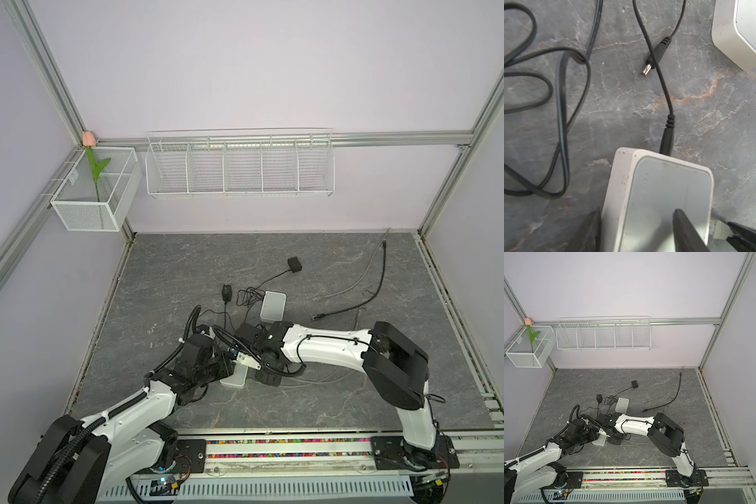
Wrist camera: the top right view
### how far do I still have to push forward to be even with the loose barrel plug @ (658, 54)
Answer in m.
0.067 m.

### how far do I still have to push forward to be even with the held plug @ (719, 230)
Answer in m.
0.026 m.

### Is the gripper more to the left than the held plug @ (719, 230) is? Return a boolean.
True

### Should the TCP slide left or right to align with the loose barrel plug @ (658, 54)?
Right.

